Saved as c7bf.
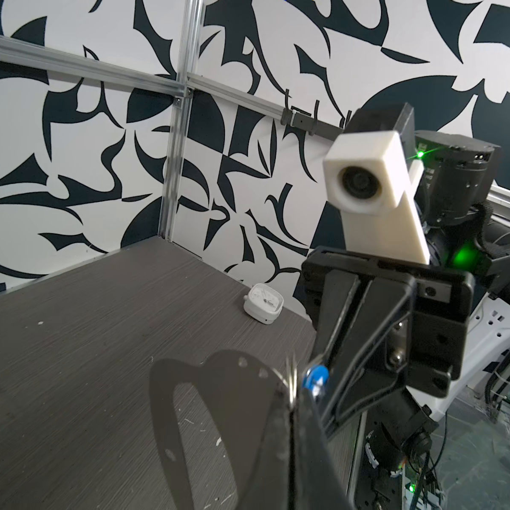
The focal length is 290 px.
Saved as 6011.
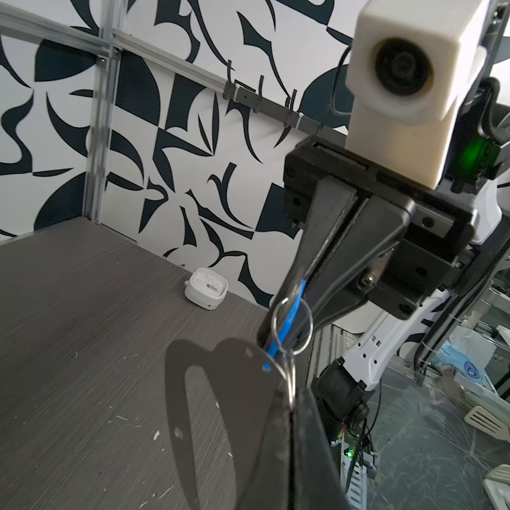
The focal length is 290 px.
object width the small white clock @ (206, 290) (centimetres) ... 9.5
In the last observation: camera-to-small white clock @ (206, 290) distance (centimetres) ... 68.3
